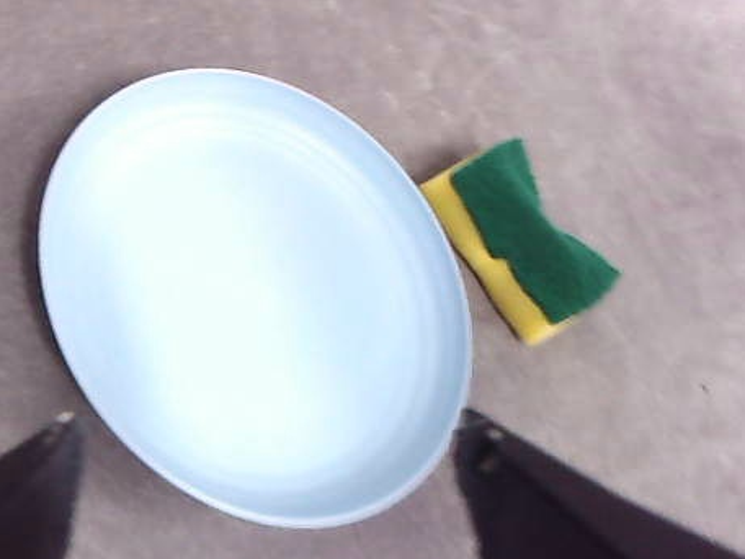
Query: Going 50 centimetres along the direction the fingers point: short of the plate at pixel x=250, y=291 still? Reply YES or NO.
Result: NO
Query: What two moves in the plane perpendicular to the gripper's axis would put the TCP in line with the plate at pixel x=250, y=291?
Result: left by 0.9 centimetres, down by 4.5 centimetres
